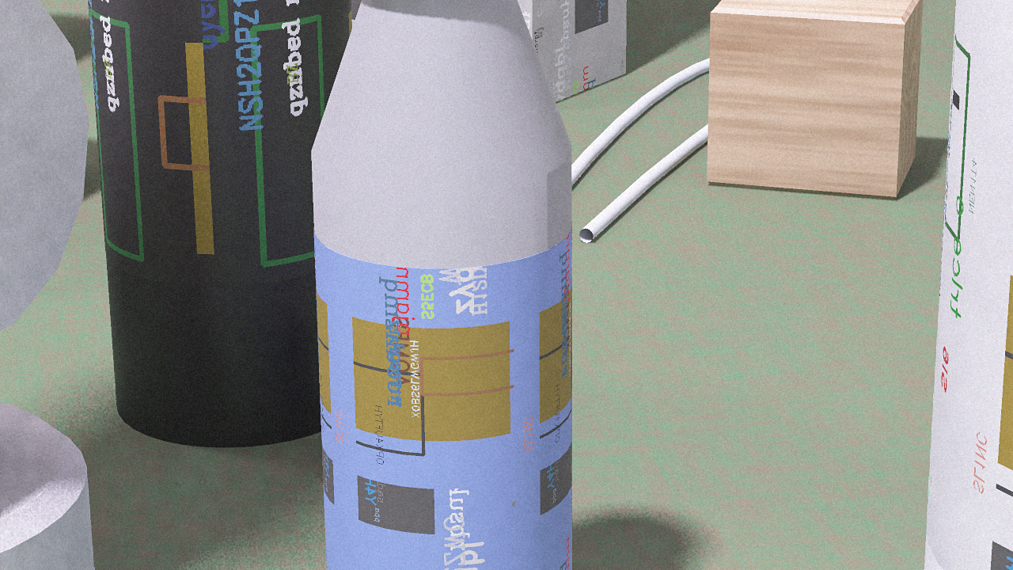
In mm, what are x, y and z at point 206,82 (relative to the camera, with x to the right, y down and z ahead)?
(-66, -44, 528)

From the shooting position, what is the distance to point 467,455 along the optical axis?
427mm

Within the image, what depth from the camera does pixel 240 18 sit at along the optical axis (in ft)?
1.721

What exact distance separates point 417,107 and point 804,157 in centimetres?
33.7

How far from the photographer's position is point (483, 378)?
42.3 centimetres

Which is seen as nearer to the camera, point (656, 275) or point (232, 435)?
point (232, 435)

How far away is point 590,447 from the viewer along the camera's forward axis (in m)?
0.557

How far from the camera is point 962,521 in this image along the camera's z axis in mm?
401

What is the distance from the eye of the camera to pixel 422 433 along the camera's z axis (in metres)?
0.426

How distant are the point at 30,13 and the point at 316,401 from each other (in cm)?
15.7

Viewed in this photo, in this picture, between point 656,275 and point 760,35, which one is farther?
point 760,35

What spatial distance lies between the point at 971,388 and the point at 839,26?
335 millimetres

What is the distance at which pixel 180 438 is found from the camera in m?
0.560

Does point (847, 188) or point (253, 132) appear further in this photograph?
point (847, 188)

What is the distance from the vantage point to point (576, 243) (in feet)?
2.272

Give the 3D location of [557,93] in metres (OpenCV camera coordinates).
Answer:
(0.018, -0.066, 0.830)

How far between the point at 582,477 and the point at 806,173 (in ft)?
0.716
